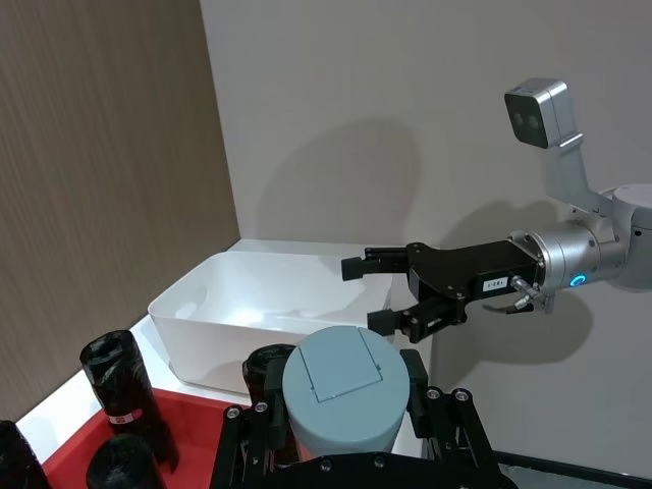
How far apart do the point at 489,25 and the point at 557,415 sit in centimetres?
93.8

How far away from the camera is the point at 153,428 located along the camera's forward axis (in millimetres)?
394

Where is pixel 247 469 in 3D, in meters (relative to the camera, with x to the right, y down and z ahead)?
(-0.028, 0.080, 0.139)

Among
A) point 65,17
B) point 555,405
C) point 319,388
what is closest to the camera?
point 319,388

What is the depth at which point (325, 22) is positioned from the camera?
2.545 feet

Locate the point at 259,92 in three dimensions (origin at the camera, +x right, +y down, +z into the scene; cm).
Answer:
(-14.9, -32.0, 87.1)

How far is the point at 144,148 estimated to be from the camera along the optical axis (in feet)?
2.287

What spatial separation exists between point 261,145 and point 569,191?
28.55 inches

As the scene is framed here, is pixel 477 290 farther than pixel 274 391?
Yes

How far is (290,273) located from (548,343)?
688 mm

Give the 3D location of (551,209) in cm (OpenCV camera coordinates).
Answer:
(45.1, -6.0, 80.3)

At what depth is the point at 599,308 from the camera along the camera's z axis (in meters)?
0.882

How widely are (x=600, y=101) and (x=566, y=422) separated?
0.792m

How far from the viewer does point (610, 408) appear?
0.970 m

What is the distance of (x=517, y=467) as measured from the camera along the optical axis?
116.1cm

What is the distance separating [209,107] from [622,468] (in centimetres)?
135.6

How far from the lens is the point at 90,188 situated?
596mm

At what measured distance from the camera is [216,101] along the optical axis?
2.969ft

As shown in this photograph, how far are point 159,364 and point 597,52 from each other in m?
0.876

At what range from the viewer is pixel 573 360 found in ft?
3.114

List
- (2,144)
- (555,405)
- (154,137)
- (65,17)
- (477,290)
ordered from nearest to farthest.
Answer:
(477,290), (2,144), (65,17), (154,137), (555,405)

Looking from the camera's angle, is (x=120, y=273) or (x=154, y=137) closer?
(x=120, y=273)

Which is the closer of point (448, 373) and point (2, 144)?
point (2, 144)
